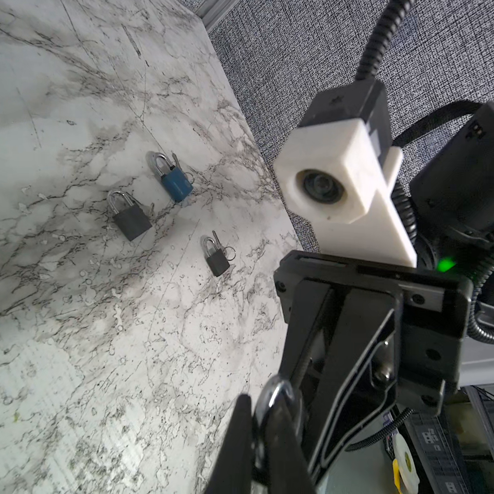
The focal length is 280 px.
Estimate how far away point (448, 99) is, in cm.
55.8
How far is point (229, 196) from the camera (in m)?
0.48
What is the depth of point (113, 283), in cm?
25.9
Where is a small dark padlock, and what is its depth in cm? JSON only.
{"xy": [217, 259], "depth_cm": 38.4}
